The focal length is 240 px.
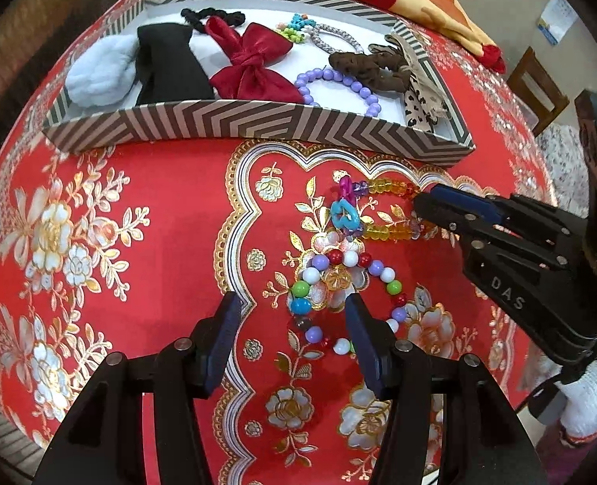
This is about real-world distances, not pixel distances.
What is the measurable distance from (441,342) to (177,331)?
178mm

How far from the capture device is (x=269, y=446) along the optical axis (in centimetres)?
11.1

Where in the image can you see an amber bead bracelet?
(386,232)

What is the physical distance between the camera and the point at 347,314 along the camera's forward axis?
114mm

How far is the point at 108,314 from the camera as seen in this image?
108 mm

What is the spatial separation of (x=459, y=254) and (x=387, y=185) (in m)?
0.085

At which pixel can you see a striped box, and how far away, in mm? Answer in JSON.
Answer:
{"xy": [255, 121], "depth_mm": 128}

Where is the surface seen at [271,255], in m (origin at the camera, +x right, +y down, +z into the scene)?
(-0.015, 0.007, 0.137)

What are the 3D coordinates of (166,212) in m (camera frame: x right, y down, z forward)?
(-0.078, -0.018, 0.129)

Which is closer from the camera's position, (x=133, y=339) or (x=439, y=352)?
(x=133, y=339)

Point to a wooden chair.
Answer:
(540, 85)

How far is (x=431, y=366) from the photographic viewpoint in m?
0.070

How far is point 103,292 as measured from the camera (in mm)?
110

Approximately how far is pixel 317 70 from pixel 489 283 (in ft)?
0.634

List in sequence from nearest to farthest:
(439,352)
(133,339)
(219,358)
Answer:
(219,358) → (133,339) → (439,352)

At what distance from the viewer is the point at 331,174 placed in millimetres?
156

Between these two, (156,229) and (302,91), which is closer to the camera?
(156,229)

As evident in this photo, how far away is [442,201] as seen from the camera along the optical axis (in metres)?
0.137

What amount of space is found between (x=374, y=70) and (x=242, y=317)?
0.214 metres

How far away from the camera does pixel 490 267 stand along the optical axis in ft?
0.268
